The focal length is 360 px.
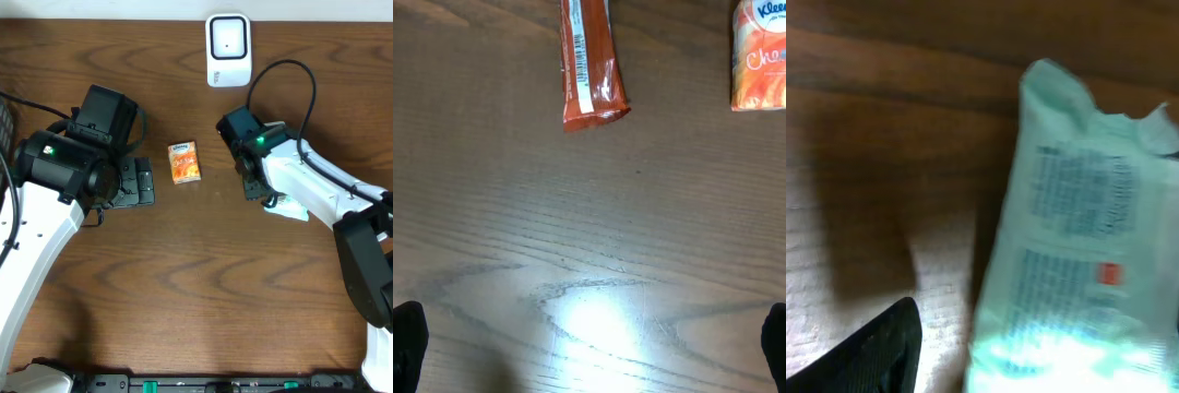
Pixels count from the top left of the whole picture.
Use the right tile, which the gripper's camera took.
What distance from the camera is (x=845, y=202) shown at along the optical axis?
105 millimetres

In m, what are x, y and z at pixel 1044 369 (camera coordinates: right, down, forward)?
(0.017, 0.048, 0.097)

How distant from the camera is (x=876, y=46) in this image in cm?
9.9

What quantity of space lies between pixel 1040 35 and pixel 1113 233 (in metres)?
0.063

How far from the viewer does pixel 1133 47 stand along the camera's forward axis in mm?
111

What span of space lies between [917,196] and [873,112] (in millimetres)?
26

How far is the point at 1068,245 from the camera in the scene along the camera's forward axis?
0.301ft

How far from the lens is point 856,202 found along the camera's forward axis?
0.105 meters

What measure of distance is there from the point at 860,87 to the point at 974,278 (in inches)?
2.53

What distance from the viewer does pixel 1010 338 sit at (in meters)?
0.097

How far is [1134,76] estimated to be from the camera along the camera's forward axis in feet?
0.369

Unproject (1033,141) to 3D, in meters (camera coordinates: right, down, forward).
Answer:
(0.014, -0.015, 0.094)

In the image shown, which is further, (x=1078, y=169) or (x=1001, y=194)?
(x=1001, y=194)

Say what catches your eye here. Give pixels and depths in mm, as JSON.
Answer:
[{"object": "pale green packet", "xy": [1109, 251], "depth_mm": 91}]

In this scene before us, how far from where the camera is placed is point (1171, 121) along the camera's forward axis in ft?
0.386

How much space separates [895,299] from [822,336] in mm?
22

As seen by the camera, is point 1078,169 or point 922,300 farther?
point 922,300
